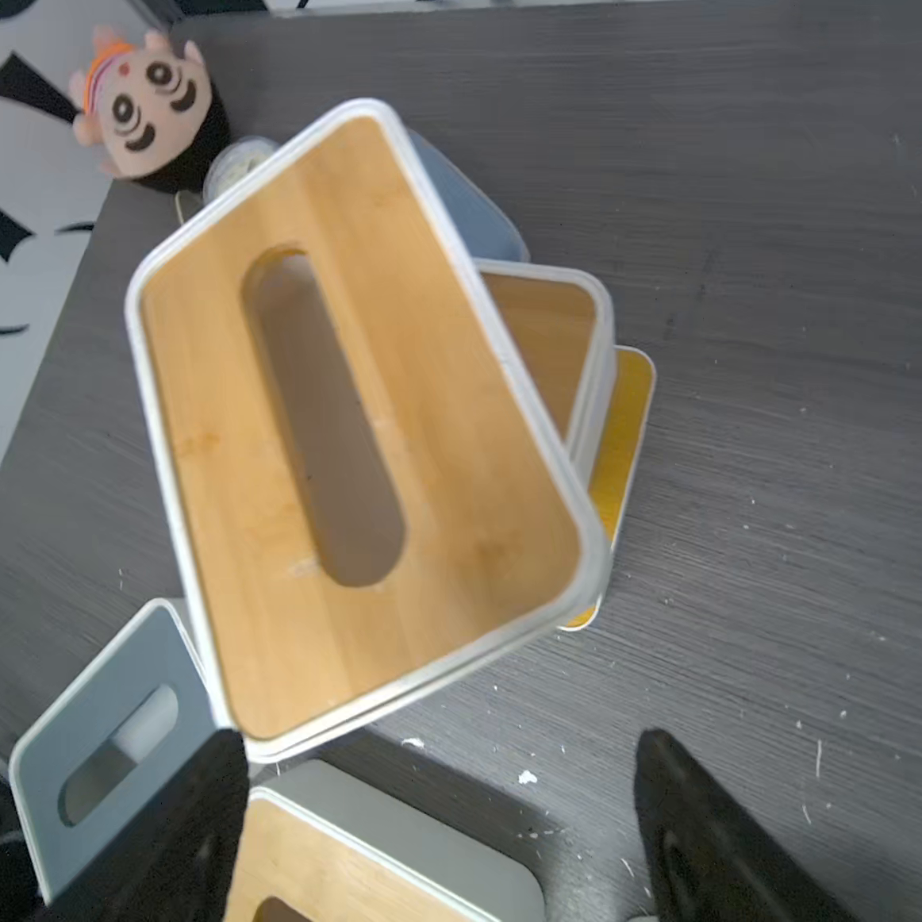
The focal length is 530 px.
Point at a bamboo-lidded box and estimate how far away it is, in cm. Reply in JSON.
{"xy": [390, 536], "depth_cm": 15.5}
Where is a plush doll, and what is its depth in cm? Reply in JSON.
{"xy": [152, 110], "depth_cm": 45.0}
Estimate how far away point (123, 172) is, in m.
0.471
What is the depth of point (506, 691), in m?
0.336
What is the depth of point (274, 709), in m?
0.152
